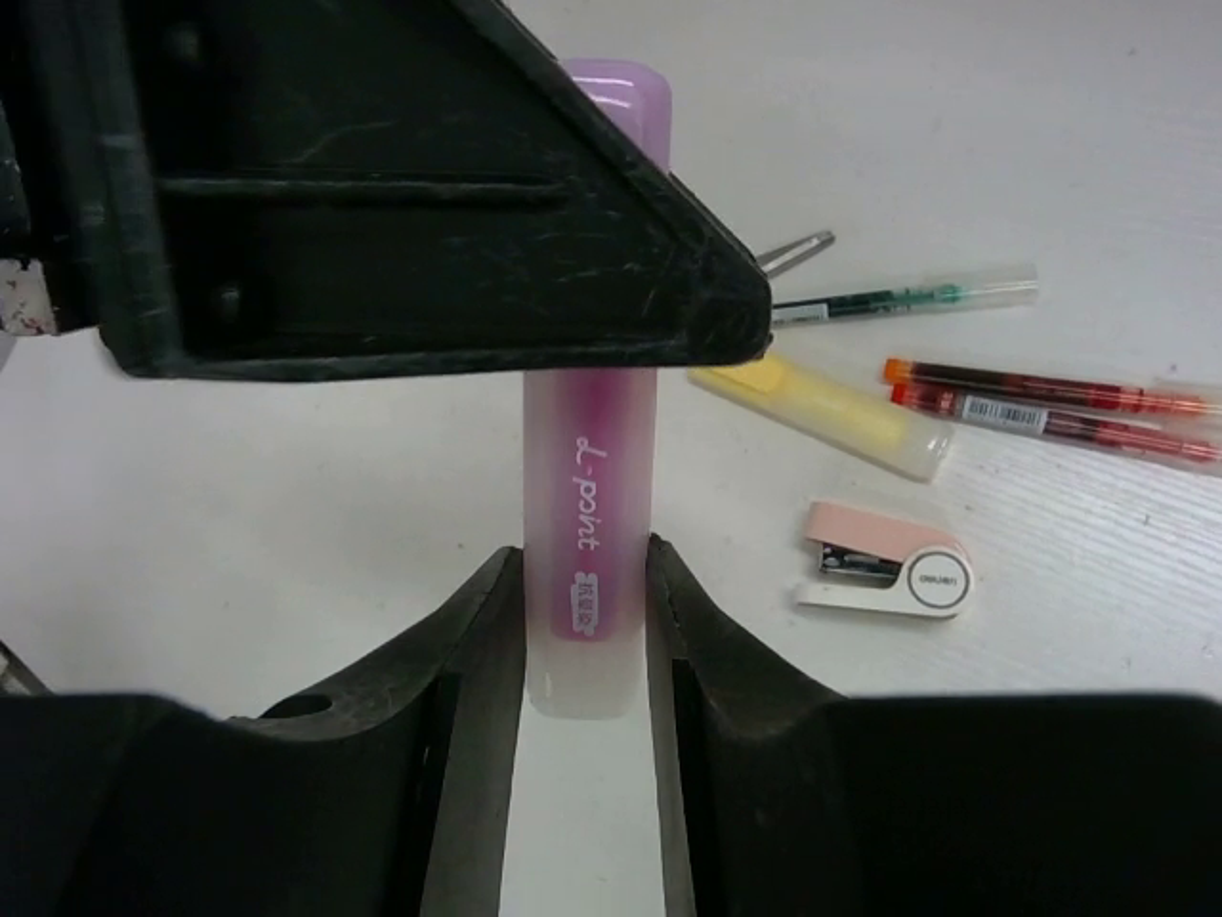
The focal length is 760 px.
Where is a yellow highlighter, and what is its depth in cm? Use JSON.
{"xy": [854, 421], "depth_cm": 31.1}
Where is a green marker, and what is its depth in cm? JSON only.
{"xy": [990, 287], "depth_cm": 31.1}
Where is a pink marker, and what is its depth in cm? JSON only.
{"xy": [587, 415], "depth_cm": 12.8}
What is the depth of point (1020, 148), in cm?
32.0
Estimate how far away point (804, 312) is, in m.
0.333
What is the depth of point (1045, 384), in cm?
29.1
